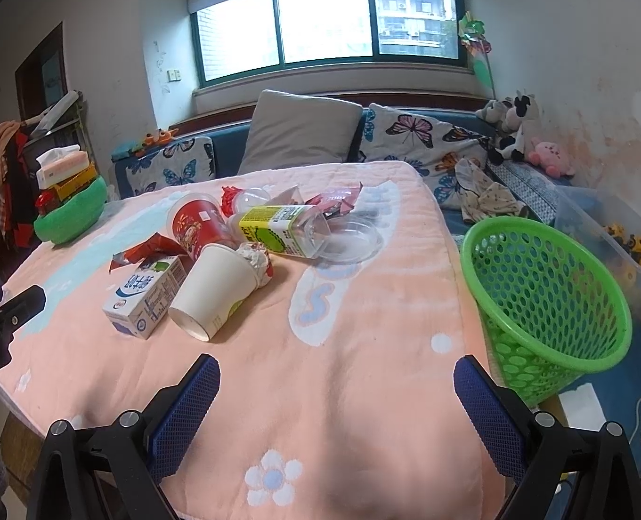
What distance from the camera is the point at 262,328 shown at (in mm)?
281

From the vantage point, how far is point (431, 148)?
1.134 meters

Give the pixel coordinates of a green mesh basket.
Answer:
[546,296]

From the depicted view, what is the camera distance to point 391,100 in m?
1.422

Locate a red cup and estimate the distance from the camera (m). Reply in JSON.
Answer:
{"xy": [198, 226], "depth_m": 0.347}

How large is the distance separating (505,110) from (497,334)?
132.4cm

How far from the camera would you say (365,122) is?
1.230 metres

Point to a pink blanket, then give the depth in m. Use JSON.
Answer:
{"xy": [358, 372], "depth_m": 0.227}

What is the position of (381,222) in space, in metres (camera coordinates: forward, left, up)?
(0.425, -0.091, 0.056)

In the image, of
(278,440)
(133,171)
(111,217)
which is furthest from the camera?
(133,171)

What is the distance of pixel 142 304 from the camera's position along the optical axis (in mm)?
276

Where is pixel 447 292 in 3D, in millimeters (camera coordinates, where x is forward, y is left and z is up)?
(287, -135, -34)

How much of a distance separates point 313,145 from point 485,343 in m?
1.152

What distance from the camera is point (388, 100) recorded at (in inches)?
56.17

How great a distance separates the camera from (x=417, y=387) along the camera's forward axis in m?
0.207

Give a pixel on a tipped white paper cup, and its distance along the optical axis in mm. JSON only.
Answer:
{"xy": [214, 292], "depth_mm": 264}

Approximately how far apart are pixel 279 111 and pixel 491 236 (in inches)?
45.56

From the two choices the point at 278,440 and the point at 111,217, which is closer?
the point at 278,440

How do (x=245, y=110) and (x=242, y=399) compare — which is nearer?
(x=242, y=399)

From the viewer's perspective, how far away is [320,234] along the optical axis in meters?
0.339

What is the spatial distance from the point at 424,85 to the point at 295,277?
1951 millimetres

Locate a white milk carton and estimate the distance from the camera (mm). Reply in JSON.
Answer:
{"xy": [144, 294], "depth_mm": 281}

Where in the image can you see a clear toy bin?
(626, 250)
